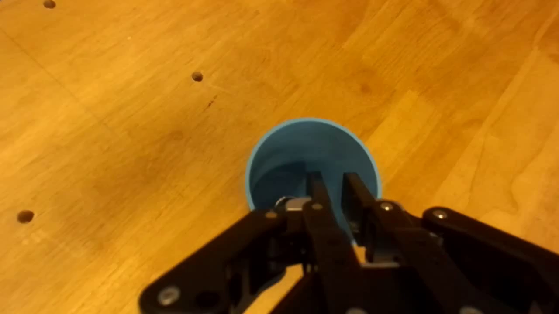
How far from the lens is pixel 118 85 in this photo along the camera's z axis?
0.824 ft

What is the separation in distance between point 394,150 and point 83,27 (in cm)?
27.6

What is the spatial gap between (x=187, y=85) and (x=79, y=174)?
103mm

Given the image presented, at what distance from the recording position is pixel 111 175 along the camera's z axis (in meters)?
0.232

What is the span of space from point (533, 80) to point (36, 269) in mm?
458

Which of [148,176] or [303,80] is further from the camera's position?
[303,80]

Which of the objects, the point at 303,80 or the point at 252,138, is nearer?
the point at 252,138

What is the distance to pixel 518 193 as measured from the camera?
0.940 feet

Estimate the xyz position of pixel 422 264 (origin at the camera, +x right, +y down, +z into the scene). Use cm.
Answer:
(3.9, 2.9, 8.8)

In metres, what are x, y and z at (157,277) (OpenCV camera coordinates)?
(-0.085, 0.082, 0.220)

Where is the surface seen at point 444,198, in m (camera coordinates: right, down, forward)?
(0.140, 0.034, 0.273)

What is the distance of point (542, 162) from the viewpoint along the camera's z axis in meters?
0.300

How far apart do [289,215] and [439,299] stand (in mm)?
64

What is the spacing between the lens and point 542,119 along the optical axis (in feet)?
1.028

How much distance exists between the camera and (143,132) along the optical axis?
24.5cm

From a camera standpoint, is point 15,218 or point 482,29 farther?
point 482,29

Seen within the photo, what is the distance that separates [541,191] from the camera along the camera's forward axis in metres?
0.291

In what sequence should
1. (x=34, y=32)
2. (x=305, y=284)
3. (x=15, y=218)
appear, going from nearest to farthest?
(x=305, y=284) → (x=15, y=218) → (x=34, y=32)

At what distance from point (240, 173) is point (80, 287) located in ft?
0.427

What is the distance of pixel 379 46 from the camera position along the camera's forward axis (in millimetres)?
304

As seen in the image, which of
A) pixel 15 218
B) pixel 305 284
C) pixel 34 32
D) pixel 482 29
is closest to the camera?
pixel 305 284

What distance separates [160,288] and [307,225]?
0.171 feet

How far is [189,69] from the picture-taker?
0.869ft
